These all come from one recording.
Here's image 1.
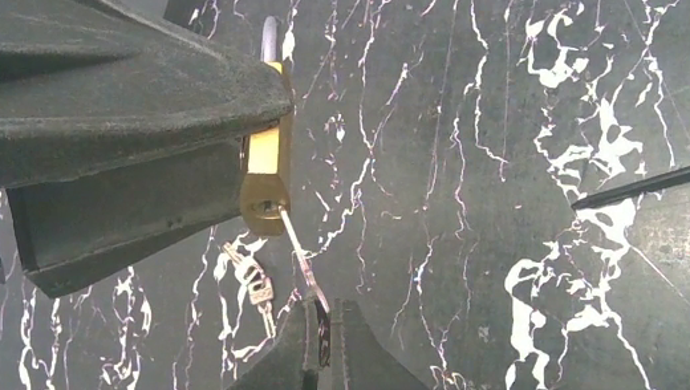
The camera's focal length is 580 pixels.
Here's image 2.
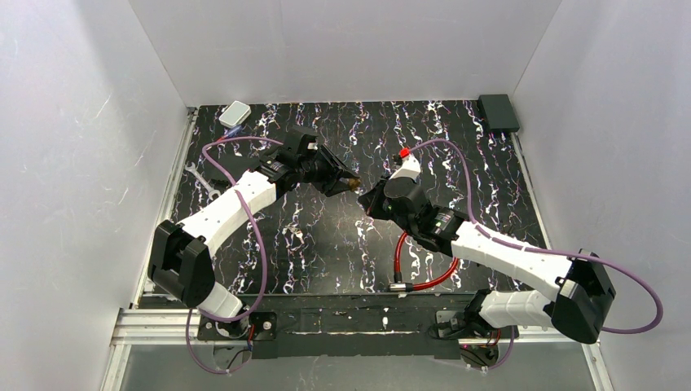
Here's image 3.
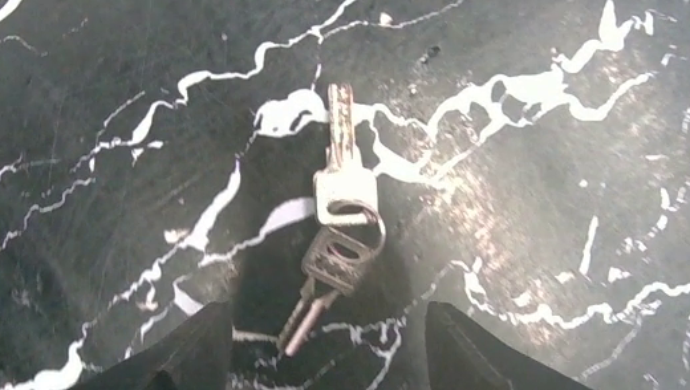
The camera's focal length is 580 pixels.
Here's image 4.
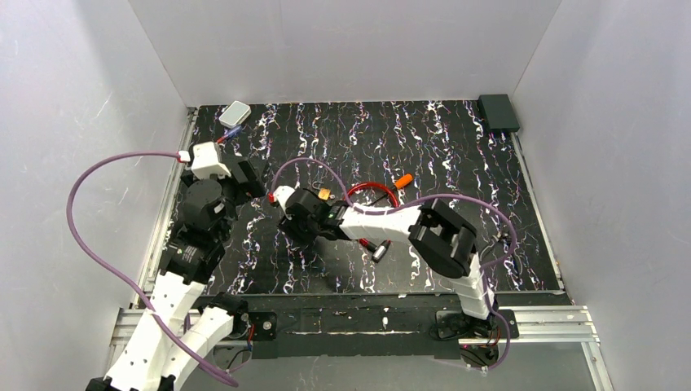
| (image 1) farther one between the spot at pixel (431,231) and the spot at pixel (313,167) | the spot at pixel (313,167) |
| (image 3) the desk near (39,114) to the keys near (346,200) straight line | 94 millimeters |
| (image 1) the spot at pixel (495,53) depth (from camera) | 331 millimeters |
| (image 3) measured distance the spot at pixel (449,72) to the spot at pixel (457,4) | 19 millimeters |
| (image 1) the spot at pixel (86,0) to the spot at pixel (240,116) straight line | 45 millimeters |
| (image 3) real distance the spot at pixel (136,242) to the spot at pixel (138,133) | 32 millimeters |
